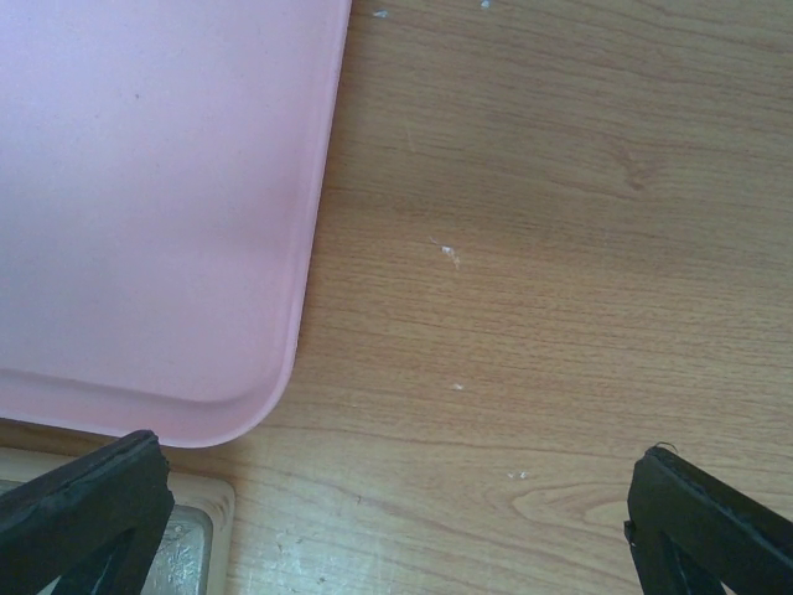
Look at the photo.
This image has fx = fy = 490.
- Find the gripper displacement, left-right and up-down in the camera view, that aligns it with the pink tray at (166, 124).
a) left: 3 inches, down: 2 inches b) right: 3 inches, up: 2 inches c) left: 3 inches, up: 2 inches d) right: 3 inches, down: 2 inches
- c
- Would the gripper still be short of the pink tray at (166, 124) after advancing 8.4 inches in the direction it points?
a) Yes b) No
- b
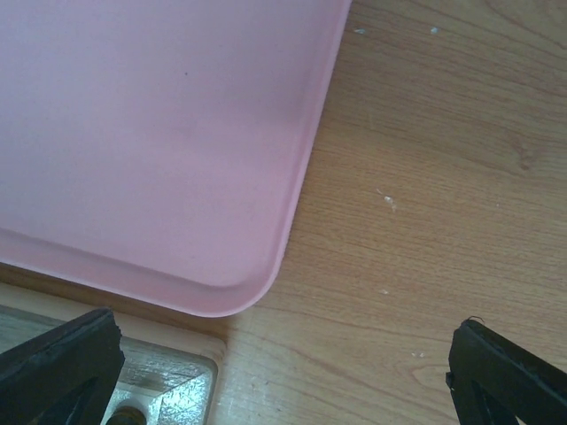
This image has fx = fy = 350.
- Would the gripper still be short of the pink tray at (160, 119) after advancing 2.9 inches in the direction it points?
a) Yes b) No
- a
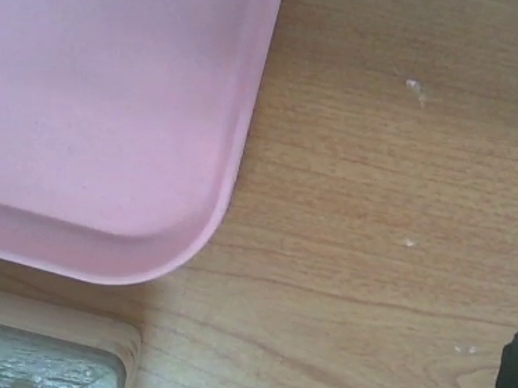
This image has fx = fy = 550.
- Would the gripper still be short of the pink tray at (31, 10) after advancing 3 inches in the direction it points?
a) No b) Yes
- b
